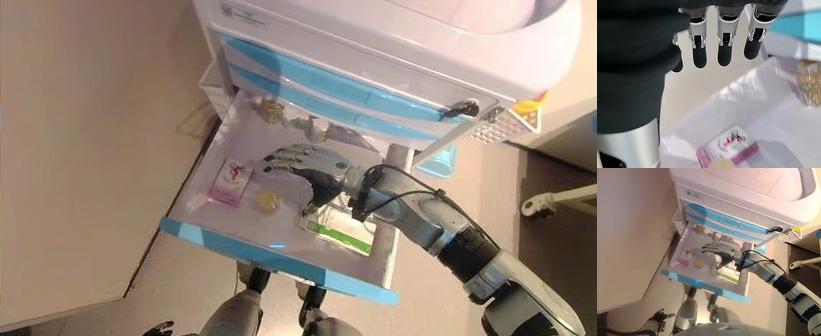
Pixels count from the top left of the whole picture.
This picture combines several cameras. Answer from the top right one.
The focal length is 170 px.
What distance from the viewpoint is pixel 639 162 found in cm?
6.6

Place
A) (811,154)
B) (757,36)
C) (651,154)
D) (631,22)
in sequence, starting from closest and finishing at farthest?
(631,22), (651,154), (757,36), (811,154)

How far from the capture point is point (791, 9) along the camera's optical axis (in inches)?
10.52

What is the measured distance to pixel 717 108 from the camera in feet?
1.100

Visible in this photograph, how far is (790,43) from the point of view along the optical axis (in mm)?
304

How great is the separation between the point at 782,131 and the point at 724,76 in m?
0.357

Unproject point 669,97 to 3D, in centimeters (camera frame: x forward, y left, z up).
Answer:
(58.5, 13.5, -4.9)

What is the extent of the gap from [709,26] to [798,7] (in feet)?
1.120

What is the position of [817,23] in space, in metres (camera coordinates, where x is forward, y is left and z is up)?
(0.233, -0.148, 0.082)

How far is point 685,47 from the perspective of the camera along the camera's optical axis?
554mm

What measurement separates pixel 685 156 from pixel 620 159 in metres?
0.287

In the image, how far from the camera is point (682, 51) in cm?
55.5

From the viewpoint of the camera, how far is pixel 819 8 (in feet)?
0.725

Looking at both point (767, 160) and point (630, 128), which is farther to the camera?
point (767, 160)

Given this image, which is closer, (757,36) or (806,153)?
(757,36)

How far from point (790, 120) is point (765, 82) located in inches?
3.59

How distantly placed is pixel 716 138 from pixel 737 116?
6.4 centimetres

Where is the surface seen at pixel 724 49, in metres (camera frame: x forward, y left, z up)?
(0.145, -0.013, 0.028)

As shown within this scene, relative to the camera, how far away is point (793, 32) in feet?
0.926

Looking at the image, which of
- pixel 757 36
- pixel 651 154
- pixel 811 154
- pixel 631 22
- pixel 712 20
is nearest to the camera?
pixel 631 22

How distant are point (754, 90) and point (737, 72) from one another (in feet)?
0.979

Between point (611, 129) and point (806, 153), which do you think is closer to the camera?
point (611, 129)

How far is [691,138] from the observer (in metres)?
0.328
